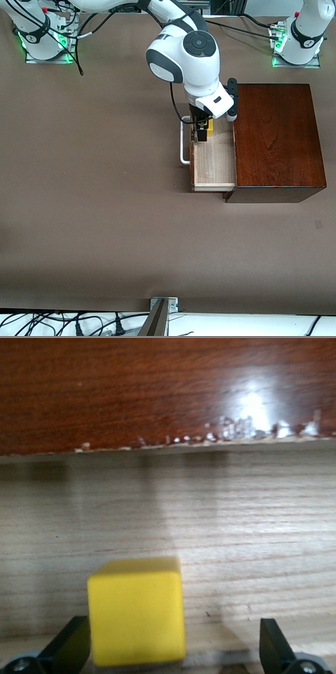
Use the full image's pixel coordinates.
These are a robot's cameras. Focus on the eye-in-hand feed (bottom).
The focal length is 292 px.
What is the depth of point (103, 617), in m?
0.15
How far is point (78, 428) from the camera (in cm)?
11.2
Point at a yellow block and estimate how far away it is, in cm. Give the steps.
Location: (136, 611)
Endpoints: (89, 616), (184, 609)
Span in the image = √((184 − 89)² + (616 − 609)²) = 95 px
Actual span ≈ 4.9 cm
Depth = focal length × actual span / span in the image = 292 × 4.9 / 95 = 15.1 cm
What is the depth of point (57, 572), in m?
0.20
